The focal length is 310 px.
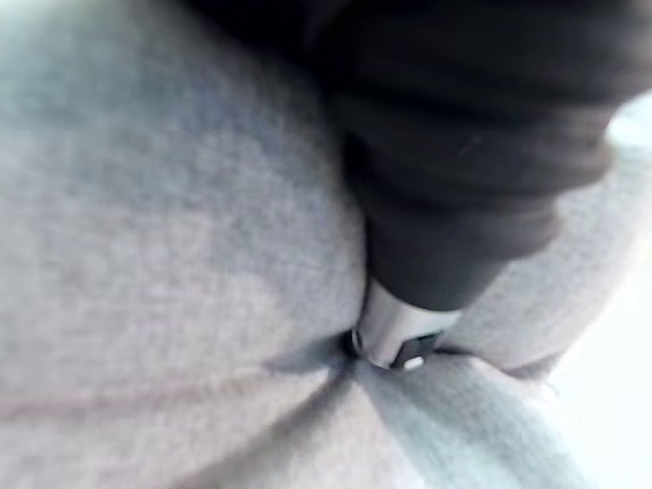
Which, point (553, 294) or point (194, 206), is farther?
point (553, 294)

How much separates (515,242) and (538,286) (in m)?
0.028

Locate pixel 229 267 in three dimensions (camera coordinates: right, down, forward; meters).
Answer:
(-0.022, 0.003, 0.064)

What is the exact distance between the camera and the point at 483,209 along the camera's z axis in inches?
2.31

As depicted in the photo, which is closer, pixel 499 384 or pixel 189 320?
pixel 189 320

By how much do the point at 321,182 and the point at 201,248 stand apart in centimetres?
2.9

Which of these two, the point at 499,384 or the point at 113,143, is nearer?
the point at 113,143

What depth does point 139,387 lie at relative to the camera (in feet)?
0.199

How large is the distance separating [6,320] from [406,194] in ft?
0.232

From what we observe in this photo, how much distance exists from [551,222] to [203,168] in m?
0.069

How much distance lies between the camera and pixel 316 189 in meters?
0.070

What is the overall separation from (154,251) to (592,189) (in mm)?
94

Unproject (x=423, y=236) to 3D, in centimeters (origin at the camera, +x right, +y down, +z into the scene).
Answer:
(1.8, -0.4, 6.4)

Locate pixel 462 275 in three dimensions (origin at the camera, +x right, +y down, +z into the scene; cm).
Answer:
(2.8, 0.5, 6.8)

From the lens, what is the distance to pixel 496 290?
0.081 m

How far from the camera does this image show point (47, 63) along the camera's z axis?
1.73 inches

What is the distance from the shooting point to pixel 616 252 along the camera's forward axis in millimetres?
77

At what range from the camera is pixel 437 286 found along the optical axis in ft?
0.232

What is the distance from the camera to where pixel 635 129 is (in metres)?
0.065

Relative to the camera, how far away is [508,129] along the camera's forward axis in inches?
1.99

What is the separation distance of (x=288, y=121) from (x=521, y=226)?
5.1cm
